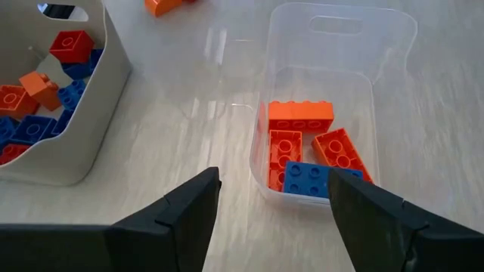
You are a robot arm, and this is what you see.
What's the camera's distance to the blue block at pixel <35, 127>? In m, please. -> roughly 0.259m
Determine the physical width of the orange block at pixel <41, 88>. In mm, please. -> roughly 25mm
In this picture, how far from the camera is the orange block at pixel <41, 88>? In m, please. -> roughly 0.266m
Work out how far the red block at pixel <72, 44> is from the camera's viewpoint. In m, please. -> roughly 0.275m
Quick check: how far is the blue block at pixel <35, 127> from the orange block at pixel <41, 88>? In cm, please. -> roughly 4.4cm
